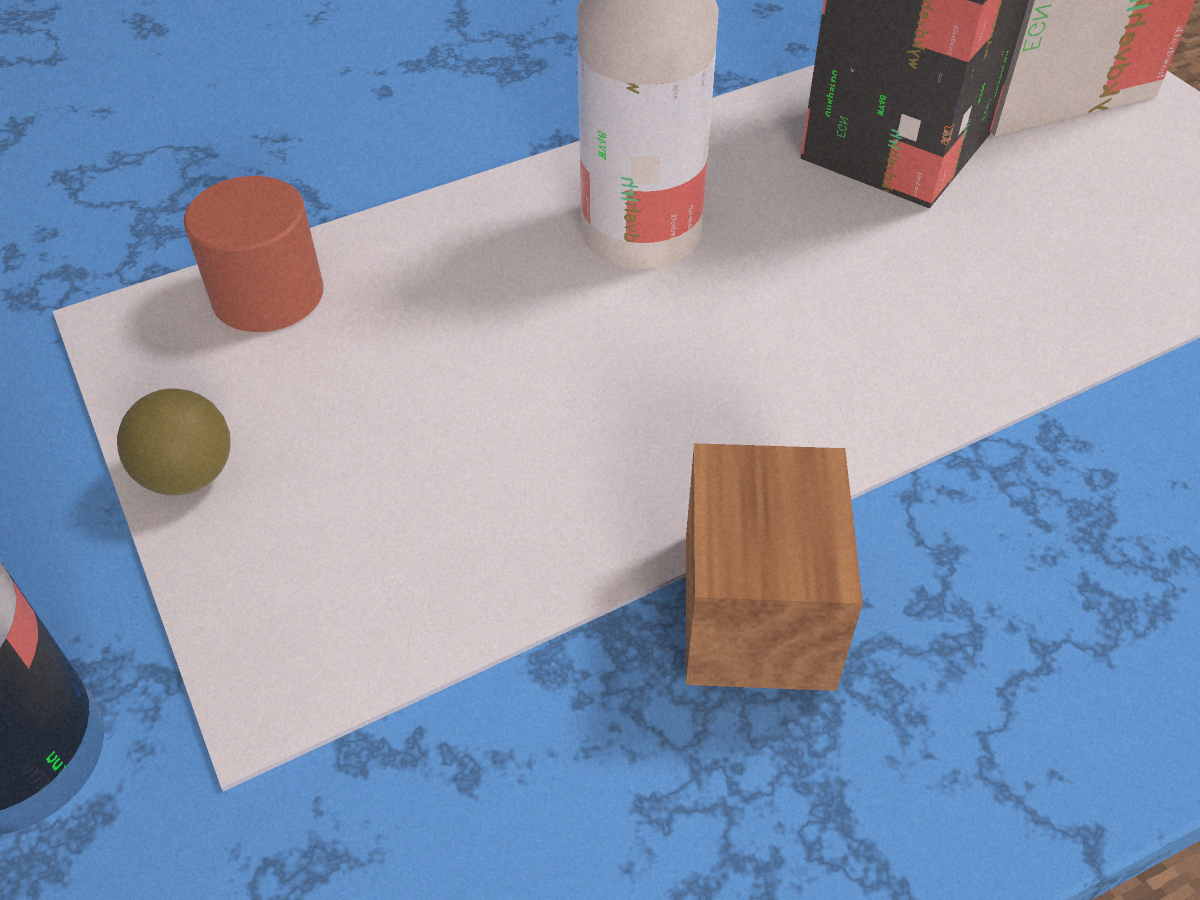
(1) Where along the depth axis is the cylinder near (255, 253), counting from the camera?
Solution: Roughly 47.5 centimeters
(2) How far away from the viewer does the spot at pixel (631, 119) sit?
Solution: Roughly 47.4 centimeters
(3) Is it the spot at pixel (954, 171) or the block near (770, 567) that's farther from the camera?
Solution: The spot at pixel (954, 171)
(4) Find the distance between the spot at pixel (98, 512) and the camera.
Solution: Roughly 44.9 centimeters
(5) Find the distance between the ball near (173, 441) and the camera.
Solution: Roughly 42.2 centimeters
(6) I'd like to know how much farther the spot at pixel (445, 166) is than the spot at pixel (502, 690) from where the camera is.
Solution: Roughly 18.7 centimeters
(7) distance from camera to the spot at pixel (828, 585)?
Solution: Roughly 35.9 centimeters
